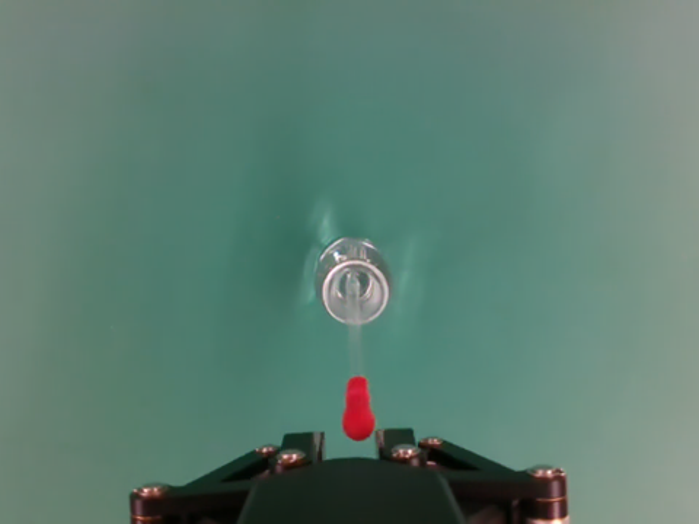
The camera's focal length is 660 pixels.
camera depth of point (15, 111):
0.42 m
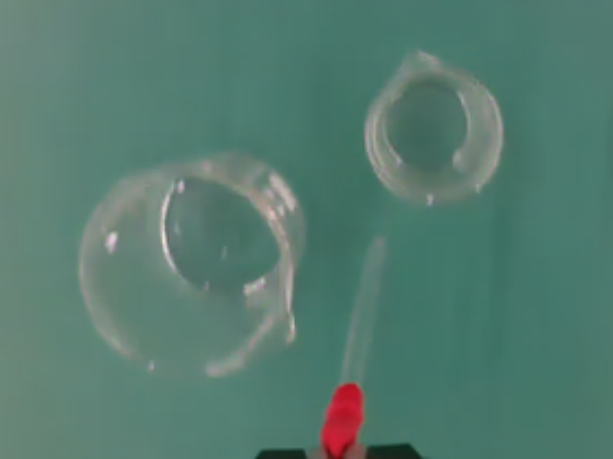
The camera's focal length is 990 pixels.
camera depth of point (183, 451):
0.53 m
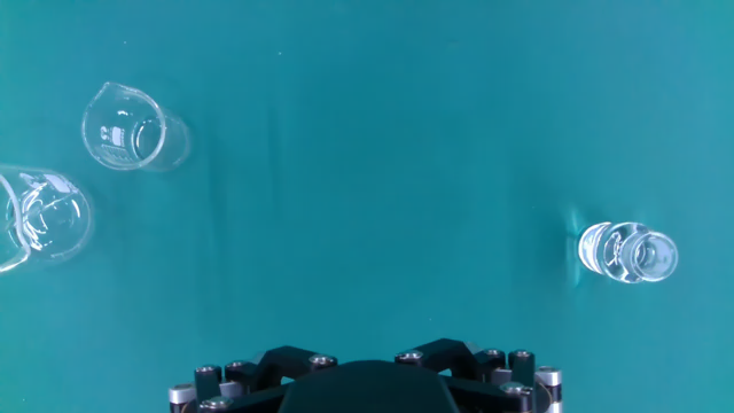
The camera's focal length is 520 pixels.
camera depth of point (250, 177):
0.44 m
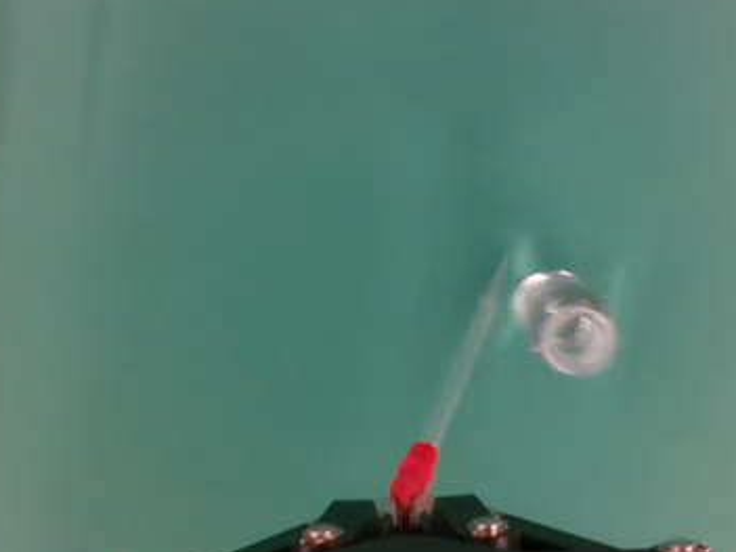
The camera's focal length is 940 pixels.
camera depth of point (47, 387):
0.57 m
